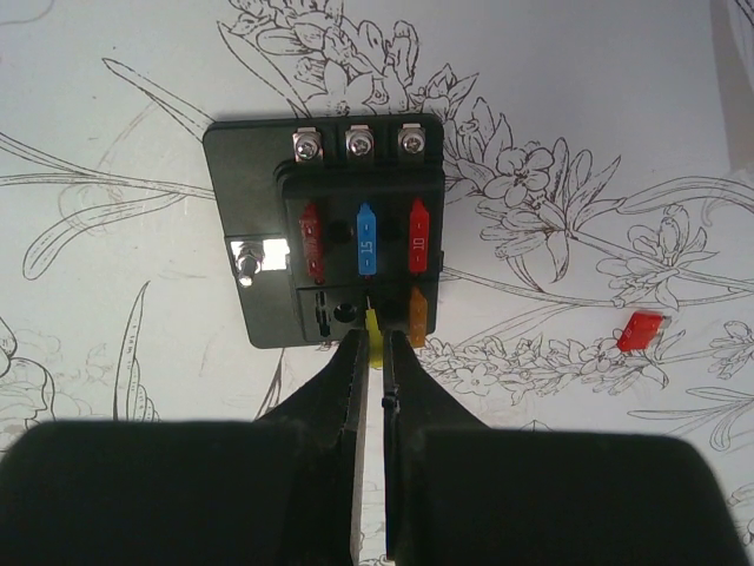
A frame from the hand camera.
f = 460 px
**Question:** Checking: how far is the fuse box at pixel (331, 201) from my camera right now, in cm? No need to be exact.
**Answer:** Its depth is about 13cm.

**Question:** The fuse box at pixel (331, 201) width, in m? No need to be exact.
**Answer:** Best guess: 0.07m.

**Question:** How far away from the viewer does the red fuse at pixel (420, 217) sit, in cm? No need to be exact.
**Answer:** Approximately 13cm.

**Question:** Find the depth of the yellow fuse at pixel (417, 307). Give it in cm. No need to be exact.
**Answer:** Approximately 15cm.

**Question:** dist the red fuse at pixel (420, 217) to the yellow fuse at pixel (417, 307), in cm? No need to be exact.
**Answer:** Straight line: 3cm.

